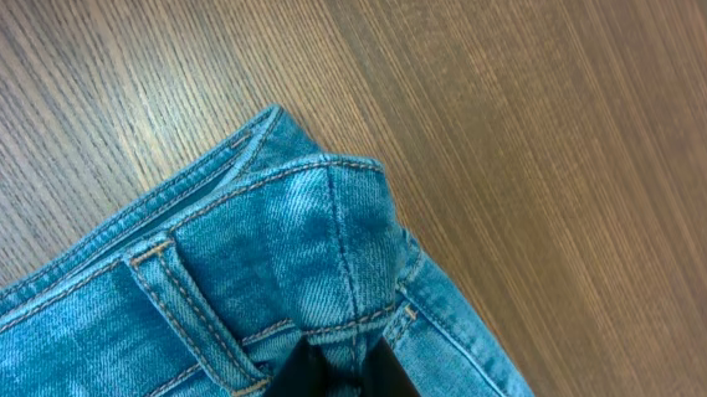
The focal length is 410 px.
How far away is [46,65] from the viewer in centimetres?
14.9

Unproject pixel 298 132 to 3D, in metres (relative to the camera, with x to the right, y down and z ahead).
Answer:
(-0.024, -0.030, 0.181)

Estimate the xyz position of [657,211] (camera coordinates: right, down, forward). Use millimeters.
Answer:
(200, 9, 266)

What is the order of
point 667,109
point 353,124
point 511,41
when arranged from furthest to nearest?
point 667,109, point 511,41, point 353,124

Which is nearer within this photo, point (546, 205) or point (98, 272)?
point (98, 272)

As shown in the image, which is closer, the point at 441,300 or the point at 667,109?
the point at 441,300

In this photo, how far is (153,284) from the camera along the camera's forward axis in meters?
0.152

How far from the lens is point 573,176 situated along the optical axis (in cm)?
24.1

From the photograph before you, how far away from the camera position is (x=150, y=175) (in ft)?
0.522

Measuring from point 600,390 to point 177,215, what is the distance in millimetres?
256

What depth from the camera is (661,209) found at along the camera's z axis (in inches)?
10.54

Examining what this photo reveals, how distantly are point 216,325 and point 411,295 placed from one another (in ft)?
0.298

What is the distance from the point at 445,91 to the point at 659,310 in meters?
0.204

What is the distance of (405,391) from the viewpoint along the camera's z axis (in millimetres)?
64

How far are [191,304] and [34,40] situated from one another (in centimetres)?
11.5

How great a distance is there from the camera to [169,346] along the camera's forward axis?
15.4 cm

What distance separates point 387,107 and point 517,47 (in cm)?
9.3

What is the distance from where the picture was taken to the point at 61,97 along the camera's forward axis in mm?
150

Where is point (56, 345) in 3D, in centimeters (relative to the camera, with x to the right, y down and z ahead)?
(-10.8, 5.4, 14.2)

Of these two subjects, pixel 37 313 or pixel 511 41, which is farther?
pixel 511 41

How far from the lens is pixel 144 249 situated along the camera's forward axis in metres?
0.152

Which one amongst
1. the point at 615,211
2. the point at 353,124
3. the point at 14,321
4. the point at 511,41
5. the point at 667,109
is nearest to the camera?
the point at 14,321

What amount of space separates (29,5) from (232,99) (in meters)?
0.079
